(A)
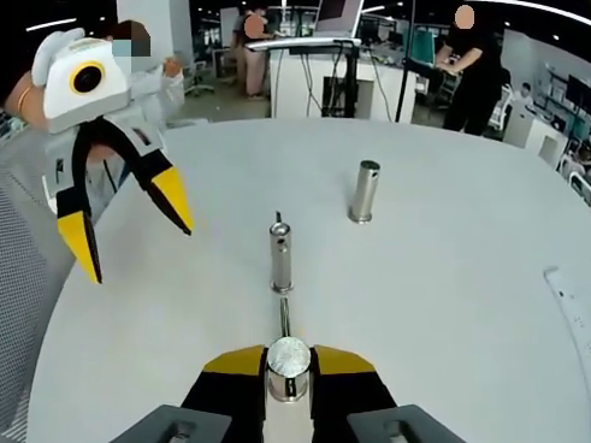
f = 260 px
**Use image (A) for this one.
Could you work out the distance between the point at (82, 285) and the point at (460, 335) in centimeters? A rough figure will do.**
35 centimeters

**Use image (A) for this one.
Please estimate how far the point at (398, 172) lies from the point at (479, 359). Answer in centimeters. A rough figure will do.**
27 centimeters

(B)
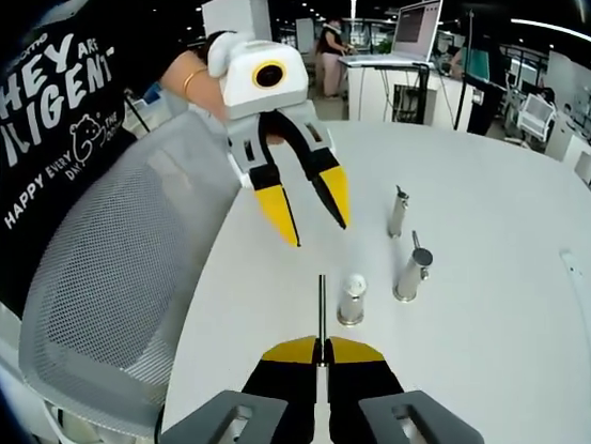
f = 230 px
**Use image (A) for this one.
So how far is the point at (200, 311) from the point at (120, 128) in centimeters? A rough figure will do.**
16 centimeters

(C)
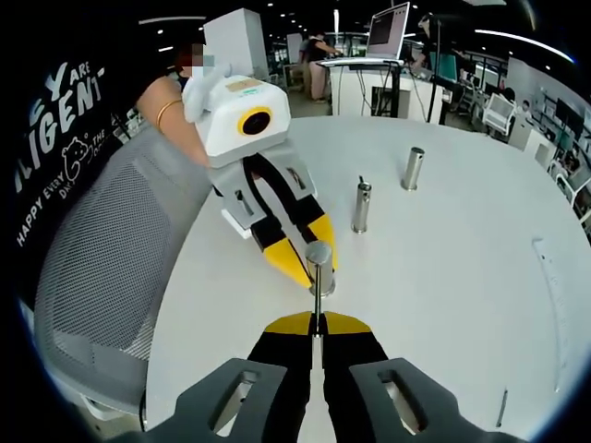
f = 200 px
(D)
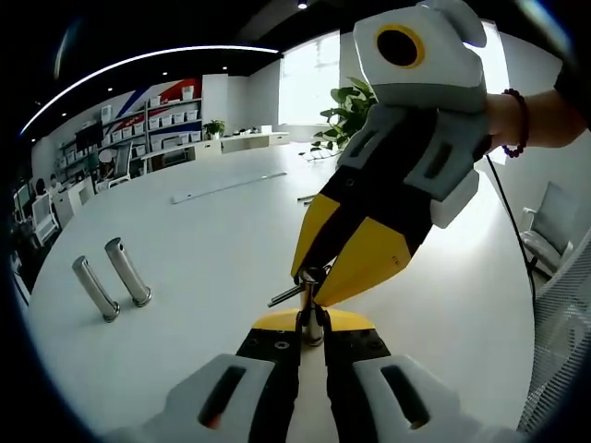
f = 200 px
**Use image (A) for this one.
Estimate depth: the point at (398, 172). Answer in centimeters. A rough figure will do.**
35 centimeters

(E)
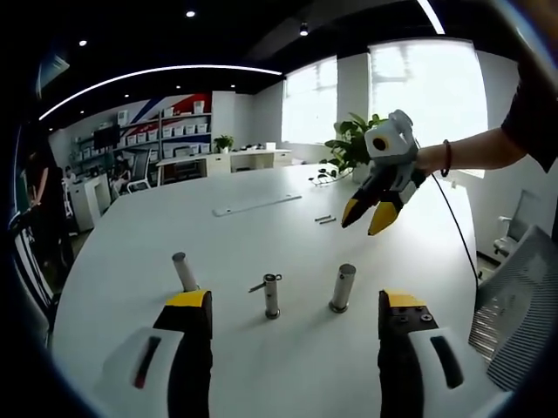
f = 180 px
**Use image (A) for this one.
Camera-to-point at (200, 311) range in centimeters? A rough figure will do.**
18 centimeters

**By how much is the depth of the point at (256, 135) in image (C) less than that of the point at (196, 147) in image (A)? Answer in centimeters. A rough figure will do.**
27 centimeters

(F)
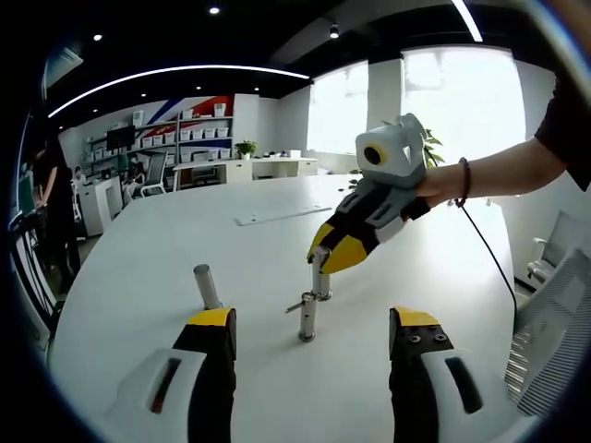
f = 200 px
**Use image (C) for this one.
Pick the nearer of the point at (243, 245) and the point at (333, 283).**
the point at (333, 283)

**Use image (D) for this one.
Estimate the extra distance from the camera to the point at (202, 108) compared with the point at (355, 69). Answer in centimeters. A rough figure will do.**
172 centimeters

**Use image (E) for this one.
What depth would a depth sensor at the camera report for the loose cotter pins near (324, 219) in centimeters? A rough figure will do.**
47 centimeters

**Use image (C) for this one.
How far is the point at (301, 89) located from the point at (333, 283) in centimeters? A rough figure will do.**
502 centimeters

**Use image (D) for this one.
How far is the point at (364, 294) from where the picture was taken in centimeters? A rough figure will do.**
16 centimeters

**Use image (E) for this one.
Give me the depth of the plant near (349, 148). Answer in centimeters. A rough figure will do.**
78 centimeters

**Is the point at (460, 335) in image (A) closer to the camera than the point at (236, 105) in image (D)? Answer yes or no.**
yes

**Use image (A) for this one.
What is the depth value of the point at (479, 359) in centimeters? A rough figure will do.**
15 centimeters

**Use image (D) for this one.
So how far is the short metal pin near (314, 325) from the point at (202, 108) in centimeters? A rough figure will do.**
557 centimeters

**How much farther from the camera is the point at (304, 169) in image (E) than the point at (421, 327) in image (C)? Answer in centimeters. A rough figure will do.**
105 centimeters

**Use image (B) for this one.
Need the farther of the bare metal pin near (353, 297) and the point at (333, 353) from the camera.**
the bare metal pin near (353, 297)

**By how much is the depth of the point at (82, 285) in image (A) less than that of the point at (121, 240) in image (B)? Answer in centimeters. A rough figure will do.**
3 centimeters

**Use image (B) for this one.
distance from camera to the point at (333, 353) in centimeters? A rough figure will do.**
9 centimeters

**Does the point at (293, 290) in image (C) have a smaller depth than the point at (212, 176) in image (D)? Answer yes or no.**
yes

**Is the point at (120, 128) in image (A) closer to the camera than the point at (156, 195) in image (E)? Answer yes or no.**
yes

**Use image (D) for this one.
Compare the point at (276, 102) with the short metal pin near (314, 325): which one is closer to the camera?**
the short metal pin near (314, 325)

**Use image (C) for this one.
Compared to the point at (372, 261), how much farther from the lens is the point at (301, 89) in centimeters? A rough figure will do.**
371 centimeters

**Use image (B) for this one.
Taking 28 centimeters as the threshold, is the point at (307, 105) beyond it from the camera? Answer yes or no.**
no

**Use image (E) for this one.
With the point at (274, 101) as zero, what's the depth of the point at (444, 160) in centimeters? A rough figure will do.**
-405 centimeters

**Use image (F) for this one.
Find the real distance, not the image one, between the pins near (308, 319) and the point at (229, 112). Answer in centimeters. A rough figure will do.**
585 centimeters

